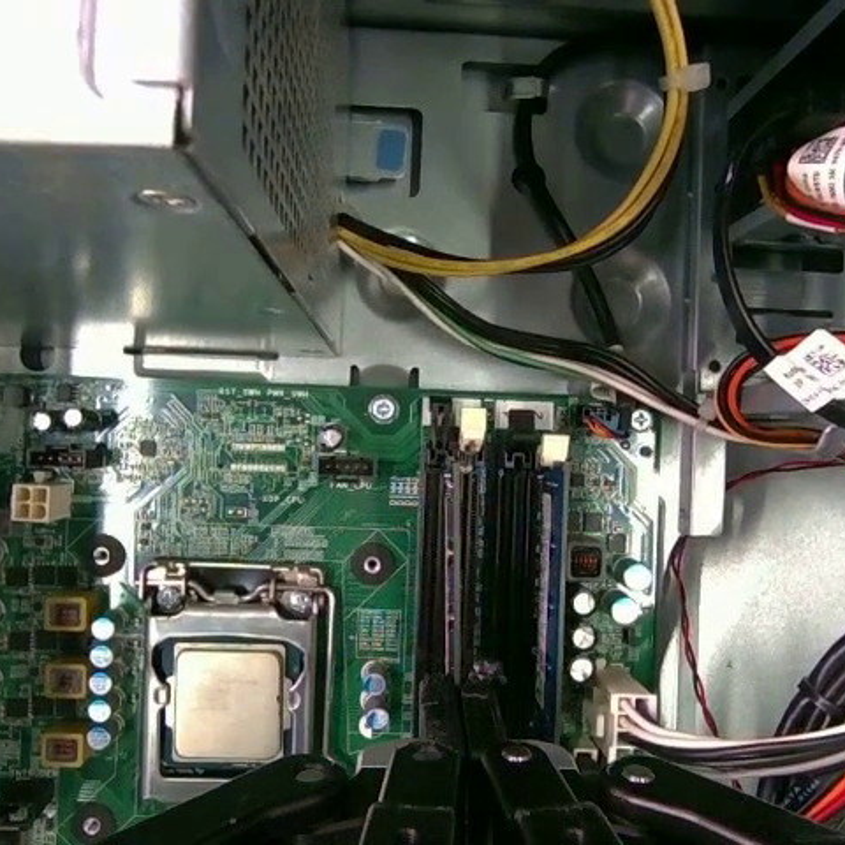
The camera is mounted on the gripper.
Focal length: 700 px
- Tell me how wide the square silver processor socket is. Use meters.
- About 0.030 m.
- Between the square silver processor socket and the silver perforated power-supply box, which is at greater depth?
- The square silver processor socket.
